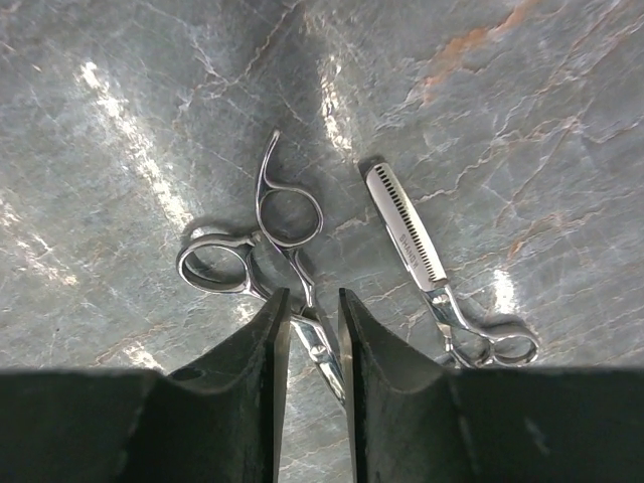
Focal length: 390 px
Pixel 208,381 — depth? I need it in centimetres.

6.7 cm

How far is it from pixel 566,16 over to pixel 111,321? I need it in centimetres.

19.1 cm

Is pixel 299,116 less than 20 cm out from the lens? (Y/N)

Y

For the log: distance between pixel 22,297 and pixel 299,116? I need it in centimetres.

12.1 cm

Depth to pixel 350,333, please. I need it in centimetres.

10.6 cm

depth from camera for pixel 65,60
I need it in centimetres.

10.4 cm

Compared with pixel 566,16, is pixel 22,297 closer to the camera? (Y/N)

N

